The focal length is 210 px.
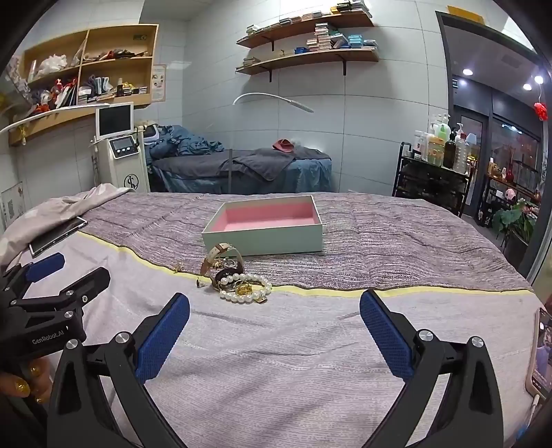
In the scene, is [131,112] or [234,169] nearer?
[234,169]

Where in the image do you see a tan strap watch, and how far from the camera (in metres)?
[211, 256], 0.269 metres

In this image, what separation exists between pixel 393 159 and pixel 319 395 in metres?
1.426

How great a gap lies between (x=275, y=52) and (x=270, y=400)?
76.58 inches

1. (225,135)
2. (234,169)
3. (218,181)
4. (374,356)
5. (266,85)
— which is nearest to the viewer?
(374,356)

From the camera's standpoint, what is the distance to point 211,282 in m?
0.296

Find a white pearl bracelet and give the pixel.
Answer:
(246, 288)

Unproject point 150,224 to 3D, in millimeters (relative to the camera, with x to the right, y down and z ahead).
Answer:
(-315, -19, 469)

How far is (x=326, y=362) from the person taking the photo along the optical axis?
0.160m

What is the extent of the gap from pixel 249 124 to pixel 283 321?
198.2 cm

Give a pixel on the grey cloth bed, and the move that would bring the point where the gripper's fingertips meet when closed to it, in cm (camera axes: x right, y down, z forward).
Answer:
[310, 361], offset (3.0, 8.1, 3.5)

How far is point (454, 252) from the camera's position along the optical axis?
1.047 feet

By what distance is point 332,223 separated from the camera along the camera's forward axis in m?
0.422

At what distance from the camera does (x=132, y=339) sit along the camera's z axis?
0.059 meters

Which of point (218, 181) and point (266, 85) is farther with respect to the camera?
point (266, 85)

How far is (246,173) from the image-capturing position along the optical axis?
1043 millimetres

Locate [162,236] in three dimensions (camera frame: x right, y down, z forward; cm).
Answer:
(-25.4, 1.1, 42.6)

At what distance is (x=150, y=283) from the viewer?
0.939ft

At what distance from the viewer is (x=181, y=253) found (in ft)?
1.246

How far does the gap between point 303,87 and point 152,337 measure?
1768 millimetres
